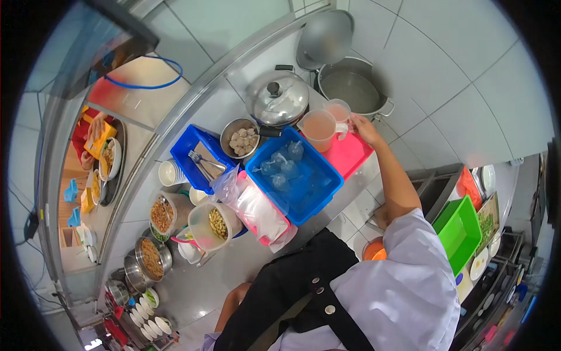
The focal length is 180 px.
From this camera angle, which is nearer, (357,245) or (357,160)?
(357,160)

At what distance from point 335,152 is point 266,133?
0.293 metres

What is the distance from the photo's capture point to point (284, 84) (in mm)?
625

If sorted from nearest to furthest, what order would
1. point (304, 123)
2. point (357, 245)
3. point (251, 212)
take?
point (304, 123) → point (251, 212) → point (357, 245)

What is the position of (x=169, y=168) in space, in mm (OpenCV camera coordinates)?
(-452, -56, 604)

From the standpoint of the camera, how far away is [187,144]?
0.615 meters

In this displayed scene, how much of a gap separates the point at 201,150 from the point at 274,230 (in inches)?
16.74

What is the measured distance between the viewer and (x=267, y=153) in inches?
27.52

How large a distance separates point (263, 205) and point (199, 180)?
255mm

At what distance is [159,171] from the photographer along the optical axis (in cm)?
57.1

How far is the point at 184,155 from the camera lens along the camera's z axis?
62.4 cm

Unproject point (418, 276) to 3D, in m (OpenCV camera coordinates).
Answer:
(0.192, 0.135, 0.179)

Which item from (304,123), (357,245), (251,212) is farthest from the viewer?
(357,245)

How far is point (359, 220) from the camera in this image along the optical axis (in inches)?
57.55

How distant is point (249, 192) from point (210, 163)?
19.4 centimetres

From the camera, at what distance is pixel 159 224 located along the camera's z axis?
62.1 centimetres

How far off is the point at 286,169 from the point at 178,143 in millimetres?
418

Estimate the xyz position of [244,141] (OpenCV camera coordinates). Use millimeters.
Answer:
(-171, -174, 742)

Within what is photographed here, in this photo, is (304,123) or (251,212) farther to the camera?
(251,212)

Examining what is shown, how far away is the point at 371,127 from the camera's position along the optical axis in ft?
1.743

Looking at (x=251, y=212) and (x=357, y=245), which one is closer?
(x=251, y=212)

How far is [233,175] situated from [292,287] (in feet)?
1.431

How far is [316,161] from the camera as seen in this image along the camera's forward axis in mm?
705
